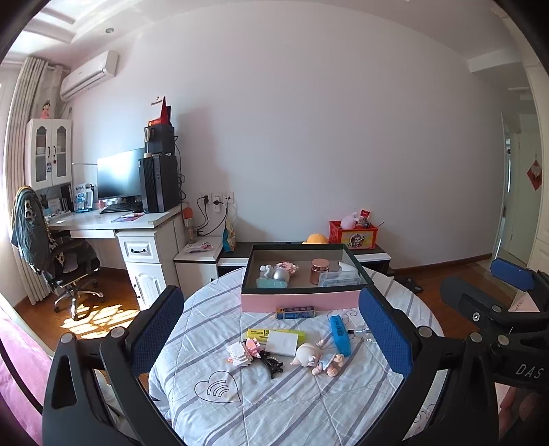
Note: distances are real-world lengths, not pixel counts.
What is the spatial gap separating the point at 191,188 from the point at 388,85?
6.246ft

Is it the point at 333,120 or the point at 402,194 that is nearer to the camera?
the point at 333,120

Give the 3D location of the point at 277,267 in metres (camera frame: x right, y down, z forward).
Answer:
(0.019, 0.101, 0.504)

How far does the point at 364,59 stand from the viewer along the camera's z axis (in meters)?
1.256

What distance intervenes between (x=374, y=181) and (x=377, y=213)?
27.8cm

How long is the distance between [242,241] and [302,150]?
2.780 feet

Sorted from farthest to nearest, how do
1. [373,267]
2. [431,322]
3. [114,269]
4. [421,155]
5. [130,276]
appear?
[114,269], [421,155], [373,267], [130,276], [431,322]

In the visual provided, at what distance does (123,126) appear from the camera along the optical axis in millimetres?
1384

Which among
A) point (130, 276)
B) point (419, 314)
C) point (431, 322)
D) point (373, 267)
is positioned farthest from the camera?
point (373, 267)

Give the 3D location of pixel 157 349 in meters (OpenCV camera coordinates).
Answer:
(-0.049, 0.054, 0.072)

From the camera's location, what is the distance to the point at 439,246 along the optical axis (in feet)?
5.608

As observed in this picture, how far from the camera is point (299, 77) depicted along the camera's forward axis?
1.329m

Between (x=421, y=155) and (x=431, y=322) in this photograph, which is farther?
(x=421, y=155)

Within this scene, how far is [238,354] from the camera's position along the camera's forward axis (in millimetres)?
280

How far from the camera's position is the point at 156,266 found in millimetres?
1125

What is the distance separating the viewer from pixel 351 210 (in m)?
1.606

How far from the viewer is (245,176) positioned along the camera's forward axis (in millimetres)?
1532

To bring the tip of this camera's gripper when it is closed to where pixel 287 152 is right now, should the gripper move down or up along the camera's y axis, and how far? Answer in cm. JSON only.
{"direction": "up", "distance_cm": 57.8}

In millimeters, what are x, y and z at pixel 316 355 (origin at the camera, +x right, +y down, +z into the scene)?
(71, 194, 269)

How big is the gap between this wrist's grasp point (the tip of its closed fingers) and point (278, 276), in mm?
368

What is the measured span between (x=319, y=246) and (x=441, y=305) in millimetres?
1522

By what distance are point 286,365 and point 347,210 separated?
149.1cm

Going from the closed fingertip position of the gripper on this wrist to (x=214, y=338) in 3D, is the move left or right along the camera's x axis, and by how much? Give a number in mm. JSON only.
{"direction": "left", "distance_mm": 100}

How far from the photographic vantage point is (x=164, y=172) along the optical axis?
1235 mm

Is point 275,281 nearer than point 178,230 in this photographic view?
Yes

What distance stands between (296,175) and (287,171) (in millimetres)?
76

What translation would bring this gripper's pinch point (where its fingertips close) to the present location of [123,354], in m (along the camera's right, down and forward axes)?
(-0.051, 0.010, -0.080)
